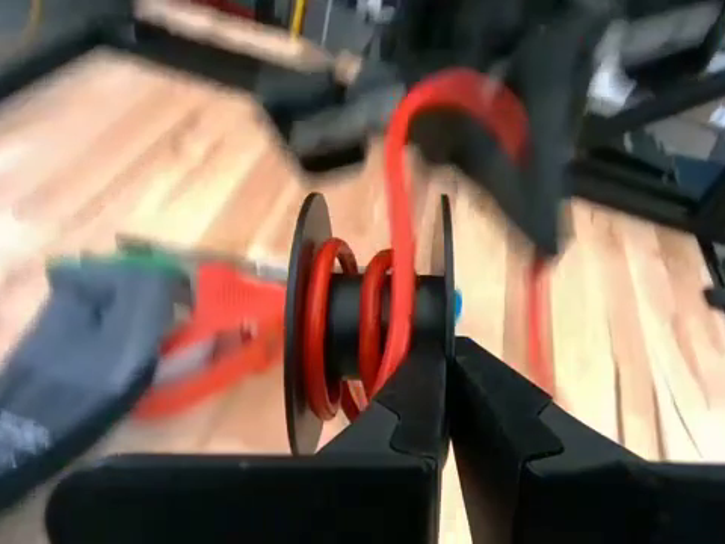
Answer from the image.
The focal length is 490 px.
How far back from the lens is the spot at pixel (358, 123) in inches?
7.9 inches
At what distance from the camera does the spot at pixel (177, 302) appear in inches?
10.6 inches
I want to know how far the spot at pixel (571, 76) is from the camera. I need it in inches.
6.6 inches
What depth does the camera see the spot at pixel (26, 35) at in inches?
84.6 inches
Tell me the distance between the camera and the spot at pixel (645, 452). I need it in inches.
13.3 inches
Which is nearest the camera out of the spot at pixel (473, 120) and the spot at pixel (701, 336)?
the spot at pixel (473, 120)
